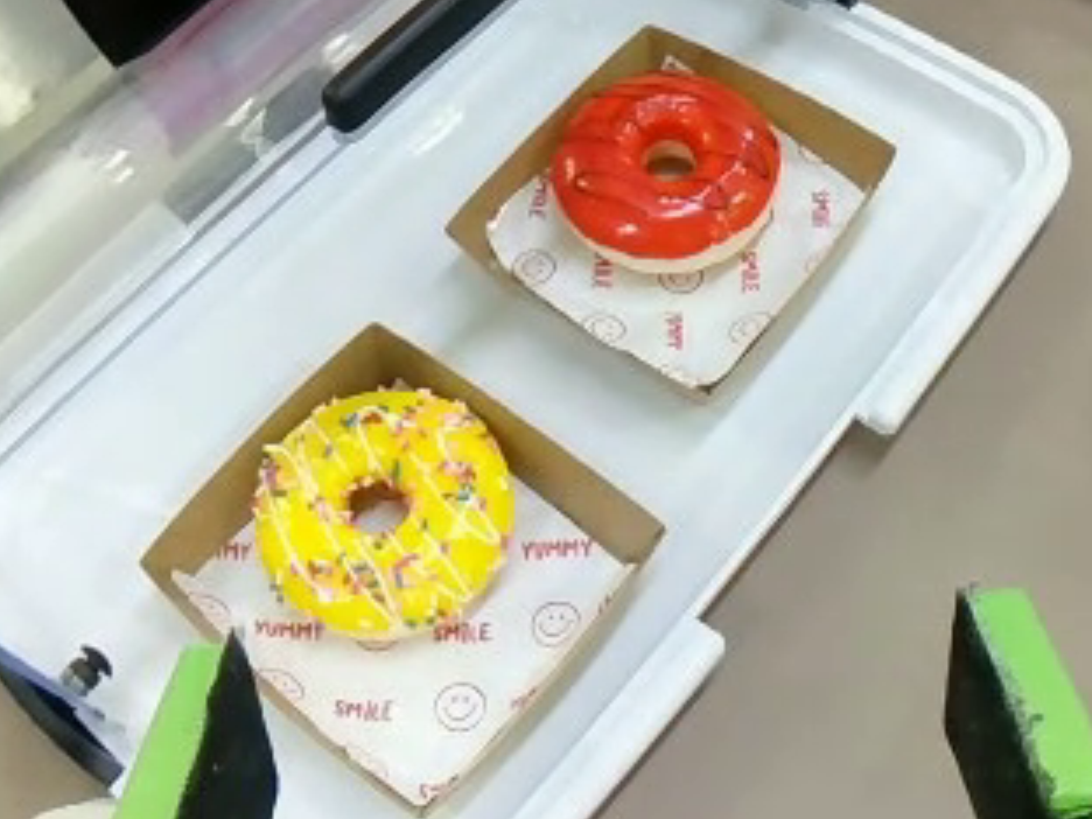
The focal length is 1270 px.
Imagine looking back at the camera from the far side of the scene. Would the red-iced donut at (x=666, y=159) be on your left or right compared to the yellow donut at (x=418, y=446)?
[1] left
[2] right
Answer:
1
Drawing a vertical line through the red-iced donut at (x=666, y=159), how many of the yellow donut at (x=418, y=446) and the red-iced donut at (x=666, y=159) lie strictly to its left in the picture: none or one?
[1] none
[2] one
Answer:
2
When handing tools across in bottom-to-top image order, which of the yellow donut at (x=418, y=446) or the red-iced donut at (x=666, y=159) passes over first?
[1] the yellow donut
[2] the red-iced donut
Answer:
1
